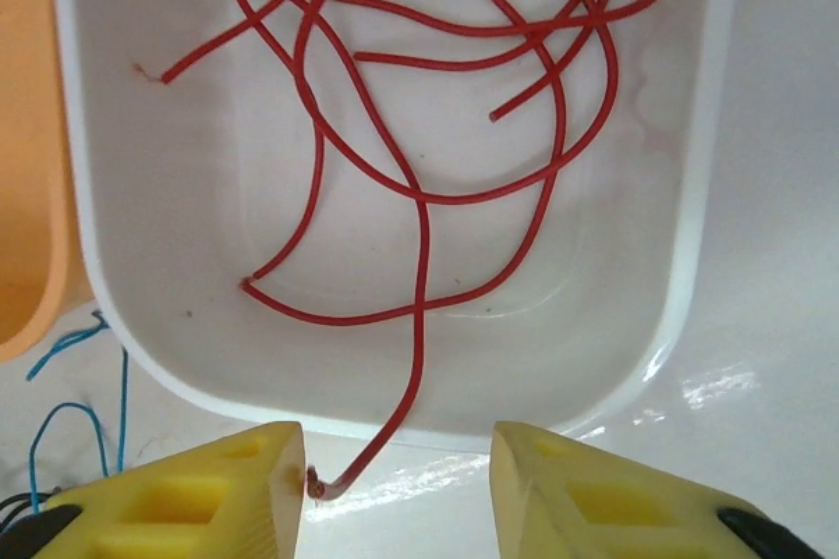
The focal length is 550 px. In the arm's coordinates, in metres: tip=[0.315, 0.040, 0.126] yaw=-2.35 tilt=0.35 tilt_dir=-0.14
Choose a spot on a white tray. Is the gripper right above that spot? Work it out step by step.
White tray: pixel (698, 128)
Where the gripper would land: (460, 292)
Gap right in the picture: about 0.056 m
Gap up in the picture: about 0.056 m
Picture right, in the arm's axes = (cos(yaw), sin(yaw)) = (cos(-2.35), sin(-2.35)) = (-0.703, -0.711)
Picture up, in the arm's axes = (-sin(yaw), cos(yaw)) = (0.711, -0.703)
Move = gap right * picture right + gap up * picture up = 0.056 * (-0.703, -0.711) + 0.056 * (0.711, -0.703) = (0.000, -0.079) m
Goal = tip + move = (0.315, 0.040) + (0.000, -0.079) = (0.315, -0.039) m
Length of the move = sqrt(0.000^2 + (-0.079)^2) = 0.079 m
Lined up (within 0.02 m)? 0.079 >= 0.02, so no
